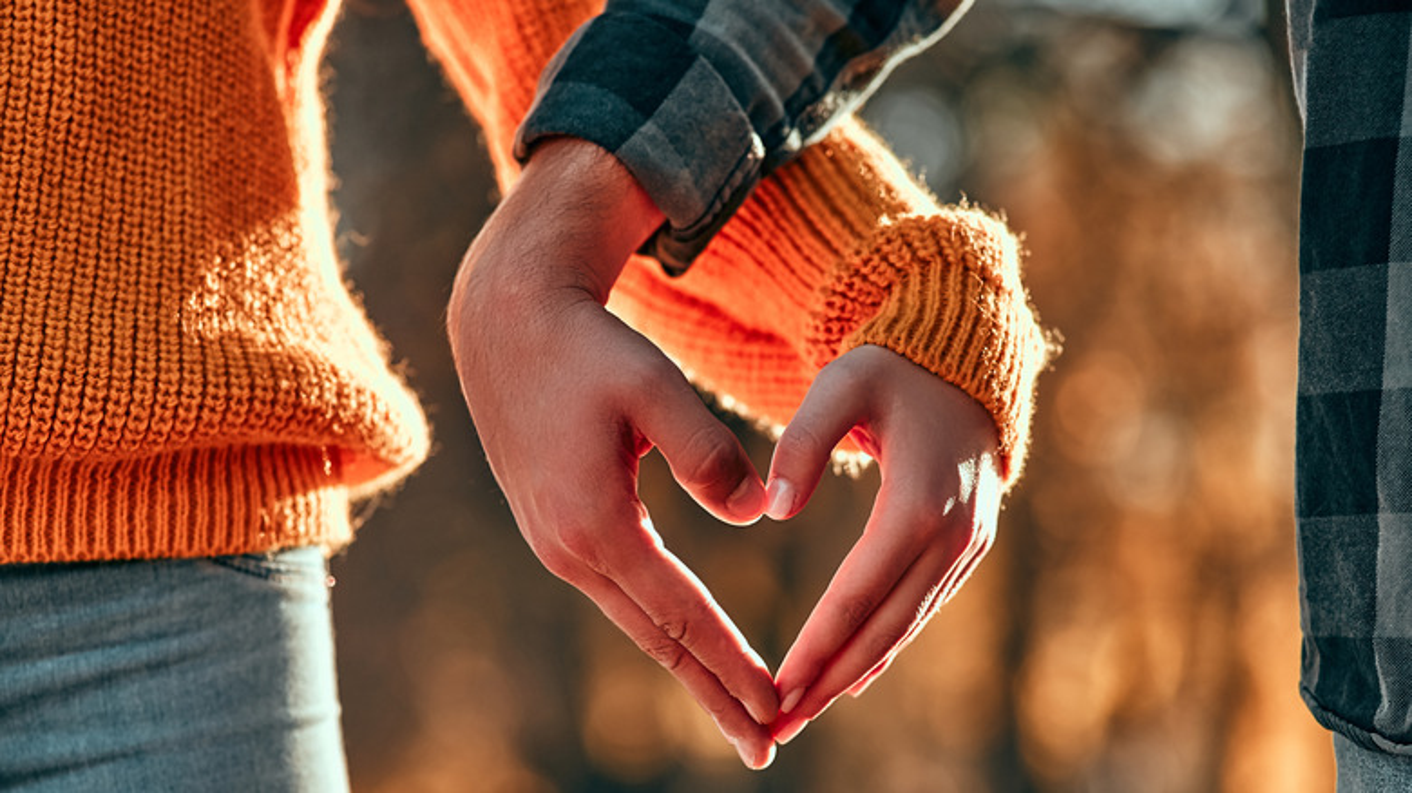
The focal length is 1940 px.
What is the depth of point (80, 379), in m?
0.64
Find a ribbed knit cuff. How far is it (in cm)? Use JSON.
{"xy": [944, 312], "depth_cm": 62.8}
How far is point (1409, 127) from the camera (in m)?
0.58
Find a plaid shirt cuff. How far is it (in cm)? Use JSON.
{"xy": [652, 124], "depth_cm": 65.9}
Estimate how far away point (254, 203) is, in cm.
71.2
